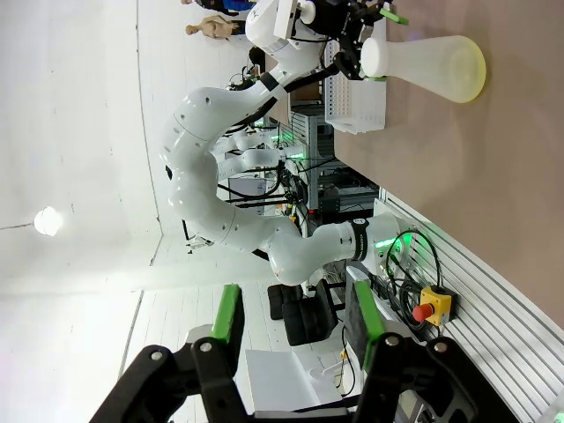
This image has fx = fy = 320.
foreground pick, pixel column 357, row 269 vs pixel column 30, row 129 - pixel column 357, row 269
pixel column 357, row 269 ↔ pixel column 403, row 172 distance - 61 cm
z offset pixel column 80, row 300 from pixel column 403, row 172 - 259 cm
nearer item, pixel column 379, row 135 vs pixel column 484, row 292 - pixel column 484, row 292
distance from camera to pixel column 413, row 264 - 85 cm
